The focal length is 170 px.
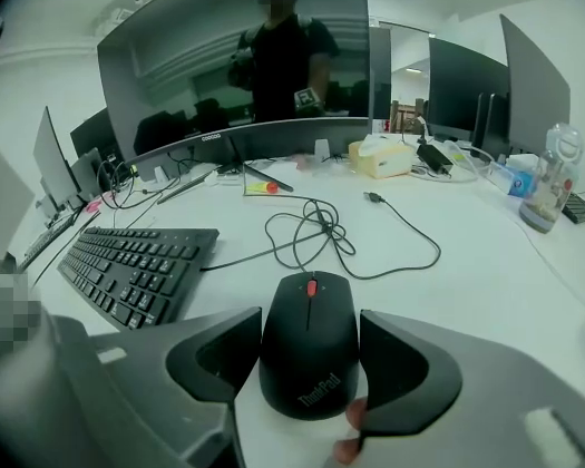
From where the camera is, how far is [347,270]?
0.153 m

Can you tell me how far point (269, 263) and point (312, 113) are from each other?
0.280 m

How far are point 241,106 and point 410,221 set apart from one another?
35.2 cm

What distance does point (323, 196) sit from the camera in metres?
0.265

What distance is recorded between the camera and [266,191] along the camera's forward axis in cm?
30.4

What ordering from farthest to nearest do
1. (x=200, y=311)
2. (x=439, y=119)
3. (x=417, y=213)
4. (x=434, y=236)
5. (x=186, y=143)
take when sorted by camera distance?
(x=439, y=119), (x=186, y=143), (x=417, y=213), (x=434, y=236), (x=200, y=311)

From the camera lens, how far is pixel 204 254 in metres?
0.158

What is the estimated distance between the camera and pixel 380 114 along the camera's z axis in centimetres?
52.1

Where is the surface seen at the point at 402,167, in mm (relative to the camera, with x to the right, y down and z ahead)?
(236, -144, 301)

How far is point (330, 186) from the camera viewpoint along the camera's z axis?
0.292m

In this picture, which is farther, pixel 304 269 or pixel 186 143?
pixel 186 143

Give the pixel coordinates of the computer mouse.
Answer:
[310,343]

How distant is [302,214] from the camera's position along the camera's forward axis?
9.07 inches

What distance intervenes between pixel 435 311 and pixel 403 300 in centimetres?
2.9

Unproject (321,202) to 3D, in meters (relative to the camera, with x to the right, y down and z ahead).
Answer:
(0.044, -0.049, 0.250)

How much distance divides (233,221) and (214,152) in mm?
358

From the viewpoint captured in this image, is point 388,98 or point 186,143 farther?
point 388,98

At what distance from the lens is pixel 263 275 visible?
158mm
